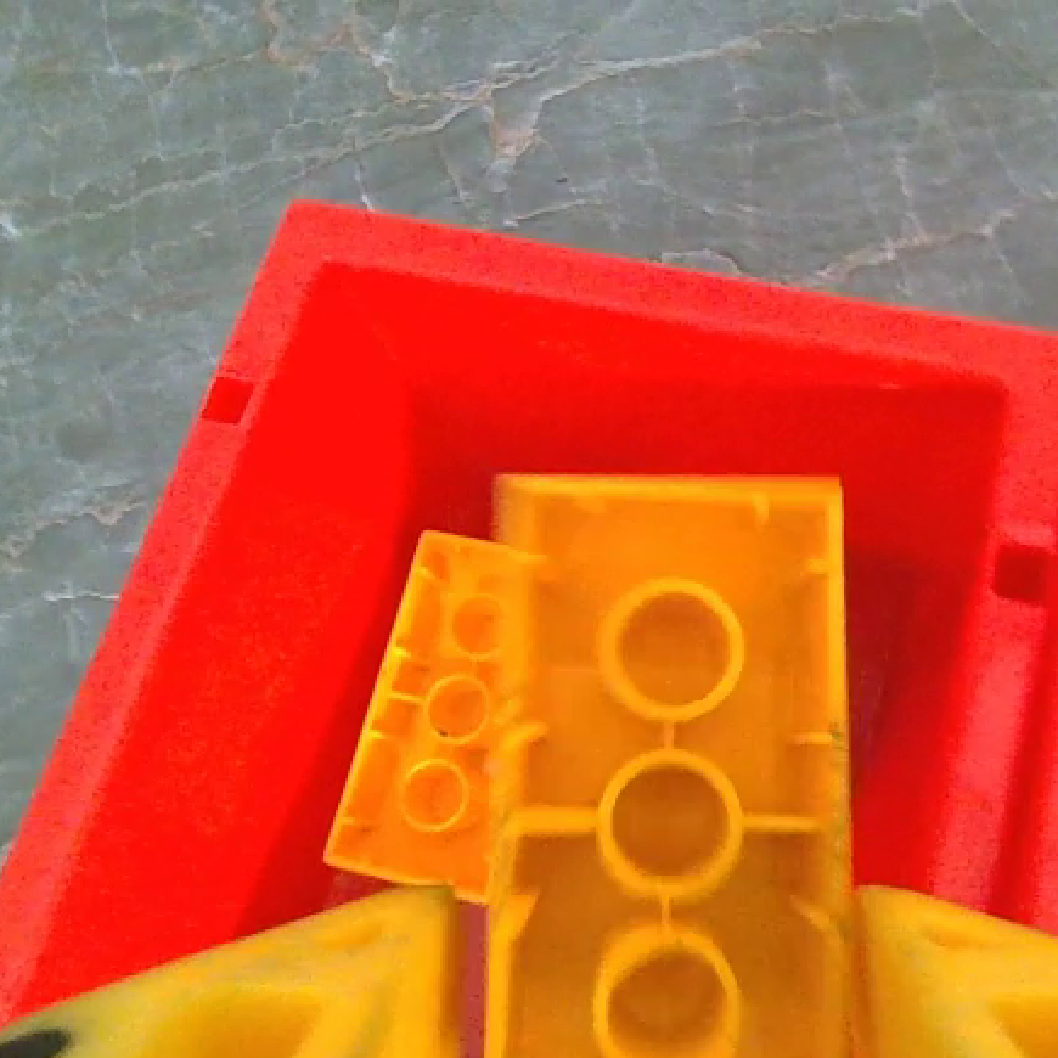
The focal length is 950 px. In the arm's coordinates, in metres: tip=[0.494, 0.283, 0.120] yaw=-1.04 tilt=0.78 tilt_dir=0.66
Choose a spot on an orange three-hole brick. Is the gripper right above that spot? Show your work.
Orange three-hole brick: pixel (670, 803)
Going straight down, the gripper lands at: (658, 933)
Gap right in the picture ≈ 0.002 m
Gap up in the picture ≈ 0.012 m
Picture right, in the arm's axes = (cos(yaw), sin(yaw)) = (cos(-1.04), sin(-1.04)) = (0.506, -0.862)
Picture up, in the arm's axes = (-sin(yaw), cos(yaw)) = (0.862, 0.506)
Move = gap right × picture right + gap up × picture up = 0.002 × (0.506, -0.862) + 0.012 × (0.862, 0.506) = (0.011, 0.004) m
New position = tip + move = (0.494, 0.283) + (0.011, 0.004) = (0.505, 0.287) m
Length of the move = √(0.011² + 0.004²) = 0.012 m
Lined up (within 0.02 m)? 0.012 < 0.02, so yes
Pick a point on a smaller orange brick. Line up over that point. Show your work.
Smaller orange brick: pixel (439, 730)
Going straight down, the gripper lands at: (658, 933)
Gap right in the picture ≈ -0.048 m
Gap up in the picture ≈ 0.031 m
Picture right, in the arm's axes = (cos(yaw), sin(yaw)) = (cos(-1.04), sin(-1.04)) = (0.506, -0.862)
Picture up, in the arm's axes = (-sin(yaw), cos(yaw)) = (0.862, 0.506)
Move = gap right × picture right + gap up × picture up = -0.048 × (0.506, -0.862) + 0.031 × (0.862, 0.506) = (0.002, 0.057) m
New position = tip + move = (0.494, 0.283) + (0.002, 0.057) = (0.496, 0.340) m
Length of the move = √(0.002² + 0.057²) = 0.057 m
Lined up already (within 0.02 m)? 0.057 ≥ 0.02, so no
